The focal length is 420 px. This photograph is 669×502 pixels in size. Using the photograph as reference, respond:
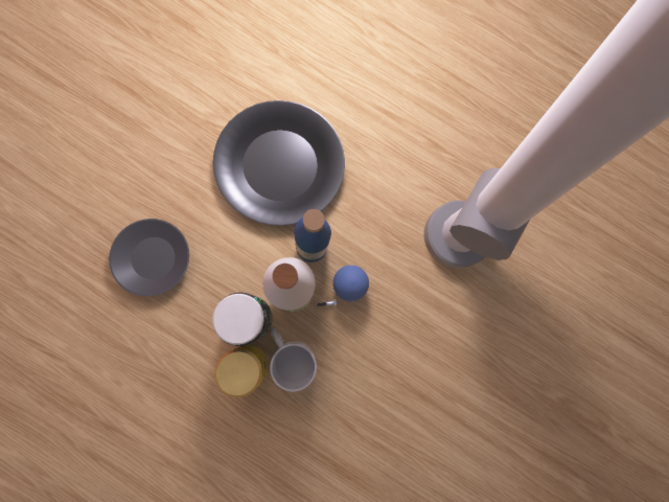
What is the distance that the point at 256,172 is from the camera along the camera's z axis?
0.814 metres

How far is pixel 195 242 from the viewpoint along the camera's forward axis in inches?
31.05

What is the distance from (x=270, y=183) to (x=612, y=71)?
1.997 ft

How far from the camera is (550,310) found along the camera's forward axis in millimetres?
815

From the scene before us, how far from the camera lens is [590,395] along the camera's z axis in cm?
79.4

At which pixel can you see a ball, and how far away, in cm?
(350, 282), 73.0 cm

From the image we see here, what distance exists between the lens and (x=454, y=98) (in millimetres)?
872

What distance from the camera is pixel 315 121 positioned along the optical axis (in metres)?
0.824

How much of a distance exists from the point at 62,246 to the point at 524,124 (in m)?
0.944

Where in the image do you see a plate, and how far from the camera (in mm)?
(278, 162), 820 mm

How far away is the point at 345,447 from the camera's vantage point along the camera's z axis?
749 mm

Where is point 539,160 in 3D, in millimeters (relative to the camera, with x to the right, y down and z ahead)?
(208, -92, 421)

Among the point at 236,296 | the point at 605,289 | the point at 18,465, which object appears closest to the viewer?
the point at 236,296

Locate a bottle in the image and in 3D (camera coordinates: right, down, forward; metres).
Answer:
(287, 280), at (-0.055, 0.035, 0.489)

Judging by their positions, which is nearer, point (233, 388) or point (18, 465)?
point (233, 388)

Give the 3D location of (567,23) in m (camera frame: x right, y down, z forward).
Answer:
(0.514, -0.502, 0.919)

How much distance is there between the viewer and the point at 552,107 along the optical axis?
392 millimetres

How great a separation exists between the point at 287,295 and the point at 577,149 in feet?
1.208

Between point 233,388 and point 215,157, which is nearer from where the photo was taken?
point 233,388

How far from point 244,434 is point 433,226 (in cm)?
51.3

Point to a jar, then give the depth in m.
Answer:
(241, 319), 0.635 m
